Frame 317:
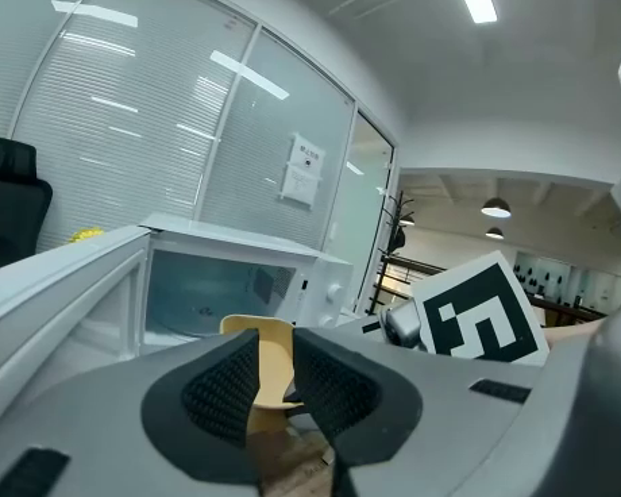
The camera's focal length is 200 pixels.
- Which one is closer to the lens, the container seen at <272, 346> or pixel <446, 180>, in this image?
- The container seen at <272, 346>.
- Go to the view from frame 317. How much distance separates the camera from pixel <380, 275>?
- 2.48 m.
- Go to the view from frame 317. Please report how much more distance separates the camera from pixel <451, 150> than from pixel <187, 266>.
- 1.55 m.
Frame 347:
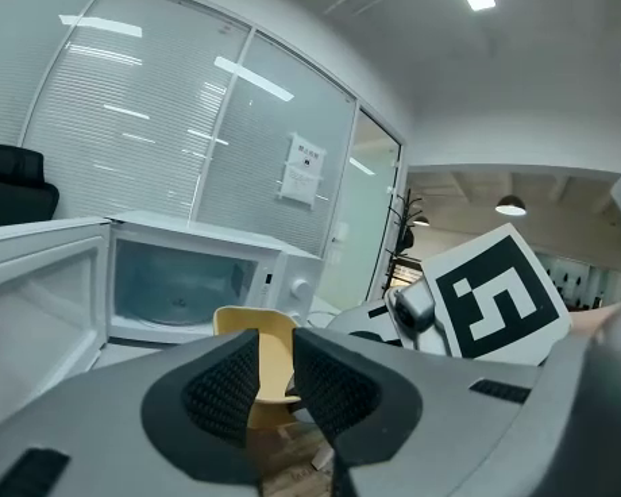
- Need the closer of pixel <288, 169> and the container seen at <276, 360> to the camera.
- The container seen at <276, 360>.
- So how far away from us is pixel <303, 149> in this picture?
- 1.39 m.
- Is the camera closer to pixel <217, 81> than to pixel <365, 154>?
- Yes.
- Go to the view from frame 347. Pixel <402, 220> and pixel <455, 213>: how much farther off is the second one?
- 1.34 m.
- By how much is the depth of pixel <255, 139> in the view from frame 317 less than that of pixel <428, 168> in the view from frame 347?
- 1.06 m.
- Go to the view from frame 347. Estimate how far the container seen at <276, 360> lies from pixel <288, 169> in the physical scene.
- 1.32 m.
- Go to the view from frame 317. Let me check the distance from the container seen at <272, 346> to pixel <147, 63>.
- 1.36 m.
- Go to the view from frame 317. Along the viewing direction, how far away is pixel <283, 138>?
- 1.26 m.
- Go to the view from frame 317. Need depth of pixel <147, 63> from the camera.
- 0.59 m.
